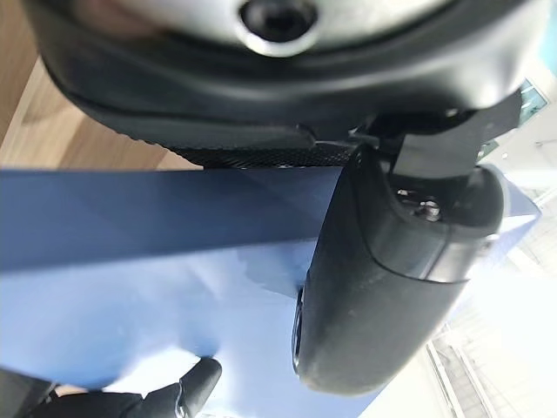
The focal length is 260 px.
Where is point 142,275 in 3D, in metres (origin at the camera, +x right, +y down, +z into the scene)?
(-0.062, 0.024, 0.111)

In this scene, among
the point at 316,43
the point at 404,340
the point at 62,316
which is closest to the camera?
the point at 316,43

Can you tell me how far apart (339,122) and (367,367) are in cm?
6.9

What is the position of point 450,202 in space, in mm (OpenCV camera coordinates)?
(35, -3, 57)

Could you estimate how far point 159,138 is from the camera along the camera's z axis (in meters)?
0.06

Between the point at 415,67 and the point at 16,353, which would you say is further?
the point at 16,353

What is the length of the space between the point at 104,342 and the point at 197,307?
0.05m

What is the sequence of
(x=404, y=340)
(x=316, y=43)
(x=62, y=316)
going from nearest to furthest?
(x=316, y=43), (x=404, y=340), (x=62, y=316)

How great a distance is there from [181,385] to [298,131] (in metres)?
0.19

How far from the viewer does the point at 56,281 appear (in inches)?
4.02

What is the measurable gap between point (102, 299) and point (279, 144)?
0.352 feet

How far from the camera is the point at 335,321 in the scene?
0.07 m

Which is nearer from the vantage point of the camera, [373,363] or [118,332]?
[373,363]

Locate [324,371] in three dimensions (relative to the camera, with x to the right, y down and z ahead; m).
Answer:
(0.011, 0.048, 0.084)

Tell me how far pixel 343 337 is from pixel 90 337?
132 mm

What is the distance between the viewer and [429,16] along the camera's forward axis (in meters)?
0.04

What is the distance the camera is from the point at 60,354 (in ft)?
0.45

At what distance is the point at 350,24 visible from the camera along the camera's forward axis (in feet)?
0.14

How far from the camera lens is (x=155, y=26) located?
4.2cm

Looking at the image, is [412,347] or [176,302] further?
[176,302]

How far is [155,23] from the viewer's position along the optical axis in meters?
0.04

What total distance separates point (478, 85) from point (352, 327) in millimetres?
59

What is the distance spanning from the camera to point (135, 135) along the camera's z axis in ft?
0.21
